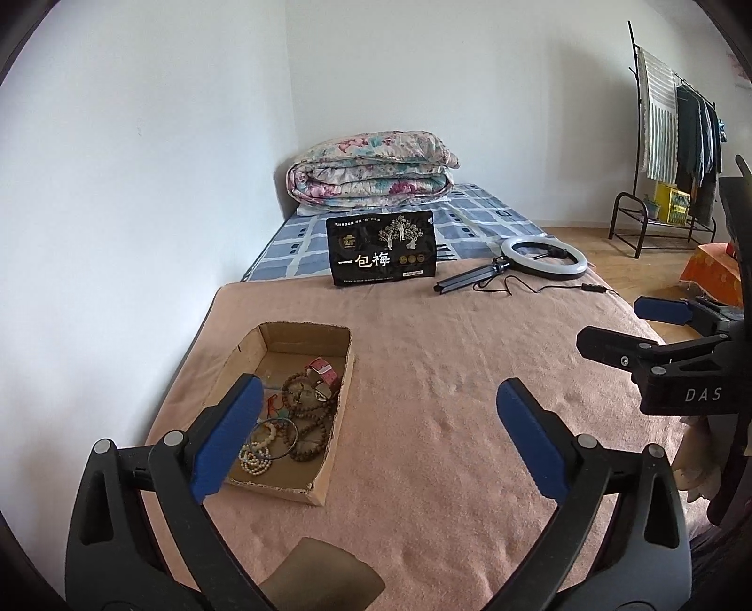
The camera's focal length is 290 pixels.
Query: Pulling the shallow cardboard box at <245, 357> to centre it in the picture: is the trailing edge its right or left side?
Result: left
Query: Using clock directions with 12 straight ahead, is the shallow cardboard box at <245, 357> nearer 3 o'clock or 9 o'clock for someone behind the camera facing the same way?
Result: 9 o'clock
